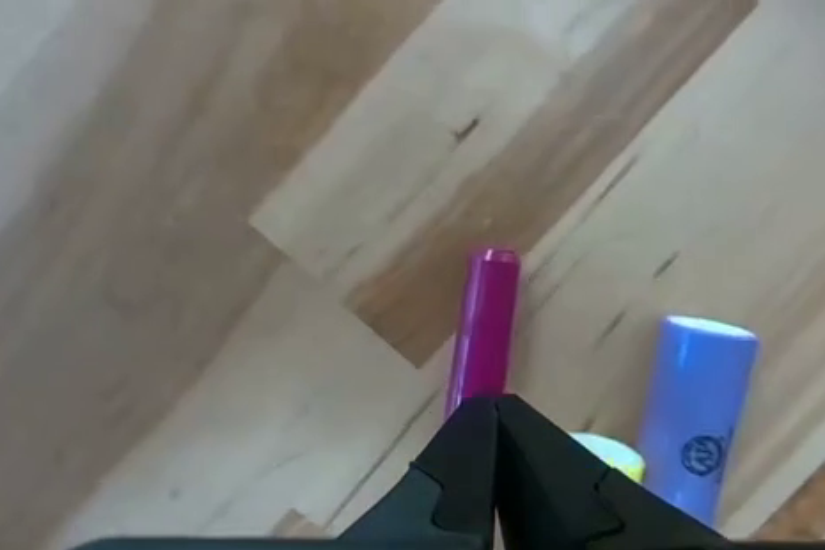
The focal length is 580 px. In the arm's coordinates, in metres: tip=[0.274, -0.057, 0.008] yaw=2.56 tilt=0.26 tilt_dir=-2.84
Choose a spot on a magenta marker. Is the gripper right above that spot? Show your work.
Magenta marker: at (483, 329)
Spot straight below the gripper: (487, 408)
Gap right in the picture ≈ -0.003 m
Gap up in the picture ≈ 0.019 m
Picture right, in the arm's axes = (cos(yaw), sin(yaw)) = (cos(2.56), sin(2.56)) = (-0.836, 0.549)
Picture up, in the arm's axes = (-sin(yaw), cos(yaw)) = (-0.549, -0.836)
Move = gap right * picture right + gap up * picture up = -0.003 * (-0.836, 0.549) + 0.019 * (-0.549, -0.836) = (-0.008, -0.018) m
Target = tip + move = (0.274, -0.057) + (-0.008, -0.018) = (0.266, -0.075) m
Length of the move = sqrt((-0.008)^2 + (-0.018)^2) = 0.01970 m
Lined up (within 0.02 m)? 0.01970 < 0.02, so yes
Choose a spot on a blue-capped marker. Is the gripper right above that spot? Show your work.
Blue-capped marker: at (696, 417)
Spot straight below the gripper: (487, 408)
Gap right in the picture ≈ 0.039 m
Gap up in the picture ≈ 0.001 m
Picture right, in the arm's axes = (cos(yaw), sin(yaw)) = (cos(2.56), sin(2.56)) = (-0.836, 0.549)
Picture up, in the arm's axes = (-sin(yaw), cos(yaw)) = (-0.549, -0.836)
Move = gap right * picture right + gap up * picture up = 0.039 * (-0.836, 0.549) + 0.001 * (-0.549, -0.836) = (-0.033, 0.021) m
Target = tip + move = (0.274, -0.057) + (-0.033, 0.021) = (0.241, -0.036) m
Length of the move = sqrt((-0.033)^2 + 0.021^2) = 0.039 m
Lined up (within 0.02 m)? 0.039 >= 0.02, so no
